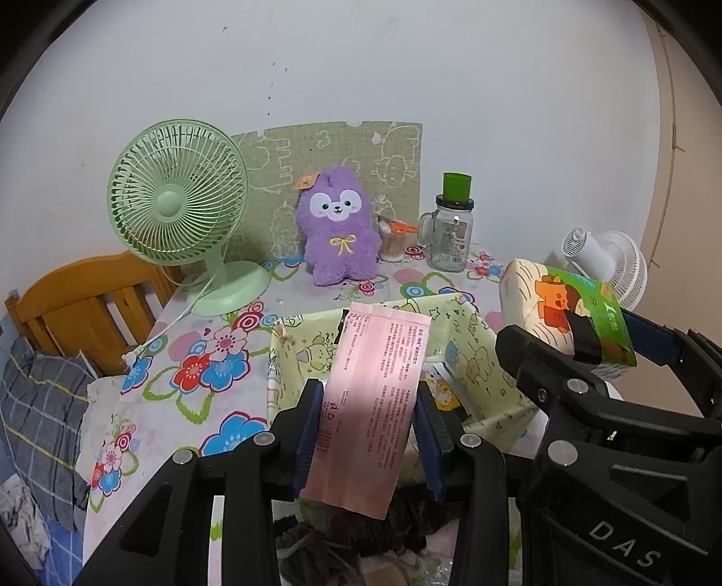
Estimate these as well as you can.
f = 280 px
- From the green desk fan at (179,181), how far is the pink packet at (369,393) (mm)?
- 342 mm
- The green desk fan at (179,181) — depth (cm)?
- 26.0 cm
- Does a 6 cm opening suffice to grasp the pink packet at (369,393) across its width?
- yes
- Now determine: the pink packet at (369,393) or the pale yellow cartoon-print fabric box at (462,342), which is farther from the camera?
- the pale yellow cartoon-print fabric box
